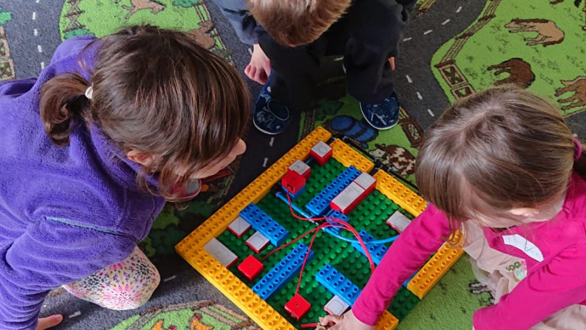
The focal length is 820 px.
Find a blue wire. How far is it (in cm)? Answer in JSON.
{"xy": [330, 230], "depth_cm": 155.9}
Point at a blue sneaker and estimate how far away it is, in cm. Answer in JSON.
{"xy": [269, 114], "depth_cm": 168.6}
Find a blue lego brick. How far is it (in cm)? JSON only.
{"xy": [281, 272], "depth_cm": 150.1}
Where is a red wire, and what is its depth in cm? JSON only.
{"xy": [306, 258], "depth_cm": 152.5}
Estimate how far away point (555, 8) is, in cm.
190.2
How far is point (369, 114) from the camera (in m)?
1.701
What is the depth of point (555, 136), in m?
1.104
